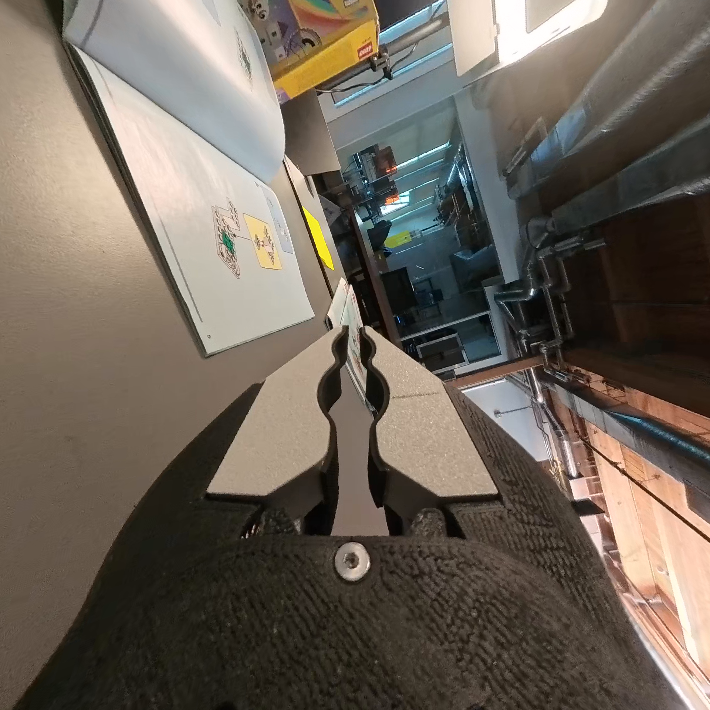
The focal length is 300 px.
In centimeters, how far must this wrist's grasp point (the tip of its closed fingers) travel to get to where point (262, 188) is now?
17.8

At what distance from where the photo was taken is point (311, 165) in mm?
469

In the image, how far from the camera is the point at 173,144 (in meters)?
0.151

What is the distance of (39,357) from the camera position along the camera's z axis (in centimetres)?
7.5

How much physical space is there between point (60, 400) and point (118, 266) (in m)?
0.052

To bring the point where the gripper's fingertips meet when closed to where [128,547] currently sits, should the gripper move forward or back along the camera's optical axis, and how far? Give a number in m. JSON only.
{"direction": "back", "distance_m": 0.097}

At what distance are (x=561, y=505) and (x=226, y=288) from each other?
0.543ft

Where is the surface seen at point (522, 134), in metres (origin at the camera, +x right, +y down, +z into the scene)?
(2.370, -3.118, 4.210)

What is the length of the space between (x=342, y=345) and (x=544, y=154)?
4.379 meters

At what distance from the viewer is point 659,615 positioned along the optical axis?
15.572ft

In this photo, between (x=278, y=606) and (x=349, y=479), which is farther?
(x=349, y=479)

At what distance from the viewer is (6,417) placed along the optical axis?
67mm

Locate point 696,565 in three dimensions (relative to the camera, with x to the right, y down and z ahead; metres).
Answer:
(4.352, 2.681, 3.792)

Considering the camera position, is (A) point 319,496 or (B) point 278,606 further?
(A) point 319,496

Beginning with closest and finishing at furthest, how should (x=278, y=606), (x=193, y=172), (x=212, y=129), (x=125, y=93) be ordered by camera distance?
(x=278, y=606) → (x=125, y=93) → (x=193, y=172) → (x=212, y=129)

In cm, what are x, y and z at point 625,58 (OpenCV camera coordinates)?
(184.4, -202.3, 203.1)

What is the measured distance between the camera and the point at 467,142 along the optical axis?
14.750 feet

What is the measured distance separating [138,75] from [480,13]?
69.4cm

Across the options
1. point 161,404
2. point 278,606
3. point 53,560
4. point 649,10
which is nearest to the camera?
point 278,606

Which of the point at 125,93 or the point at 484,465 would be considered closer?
the point at 484,465

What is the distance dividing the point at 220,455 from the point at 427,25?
809 mm

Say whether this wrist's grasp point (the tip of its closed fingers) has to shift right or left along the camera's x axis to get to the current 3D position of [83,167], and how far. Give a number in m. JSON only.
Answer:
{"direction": "left", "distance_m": 0.094}

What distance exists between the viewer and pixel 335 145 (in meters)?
4.680

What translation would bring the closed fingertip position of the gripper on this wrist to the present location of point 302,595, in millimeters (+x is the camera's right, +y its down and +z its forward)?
(-8, 51, -107)

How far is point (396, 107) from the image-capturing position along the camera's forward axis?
442.4 centimetres

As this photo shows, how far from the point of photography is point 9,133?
0.278 feet

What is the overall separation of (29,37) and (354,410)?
0.309 meters
